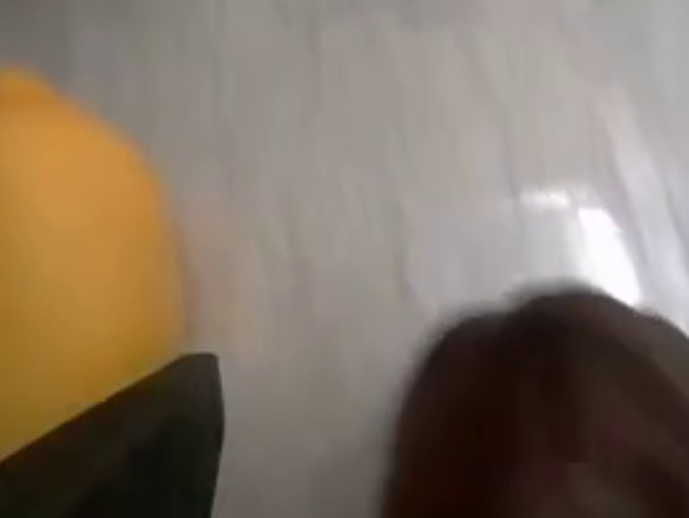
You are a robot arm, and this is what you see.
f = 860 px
Prompt: What's the camera's distance to the yellow lemon at pixel <25, 299>, in metres? Number only.
Response: 0.143

Prompt: Give the depth of pixel <104, 25> relative to the camera. (Unit: metres) Number only.
Response: 0.201

Prompt: Checking: how far is pixel <458, 503> from my camera right now, in metres? Number only.
Response: 0.116

Prompt: Distance from camera: which is greater, pixel <465, 410> or pixel <421, 19>?
Response: pixel <421, 19>

Prompt: what is distance between pixel <465, 410> and the yellow lemon at pixel <25, 299>
(Unit: metres) Number only.
Response: 0.074

